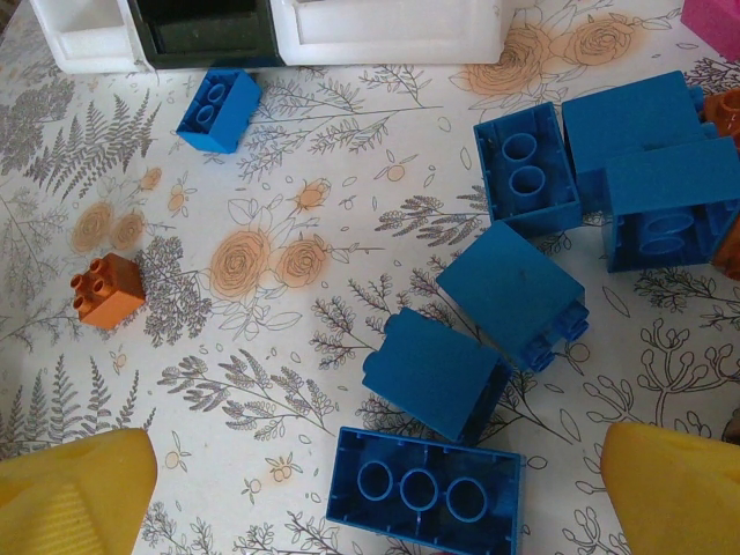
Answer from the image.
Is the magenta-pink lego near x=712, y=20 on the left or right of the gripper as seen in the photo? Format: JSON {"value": "right"}
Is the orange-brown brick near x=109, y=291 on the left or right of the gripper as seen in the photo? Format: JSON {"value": "left"}
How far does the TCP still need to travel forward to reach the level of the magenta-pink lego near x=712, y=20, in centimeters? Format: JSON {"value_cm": 13.1}
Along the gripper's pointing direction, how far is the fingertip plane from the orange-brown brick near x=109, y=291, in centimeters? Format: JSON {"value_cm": 15.7}
